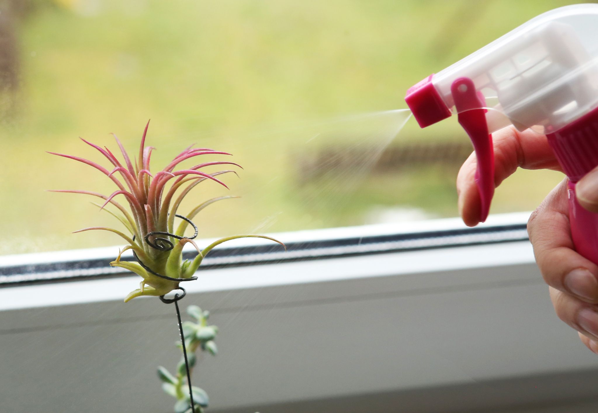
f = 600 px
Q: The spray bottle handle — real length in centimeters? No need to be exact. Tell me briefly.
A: 7 centimeters, roughly.
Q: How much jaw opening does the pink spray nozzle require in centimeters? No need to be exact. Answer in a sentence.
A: I'd say 2 centimeters.
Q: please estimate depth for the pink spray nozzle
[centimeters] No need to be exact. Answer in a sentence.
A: That's 28 centimeters.
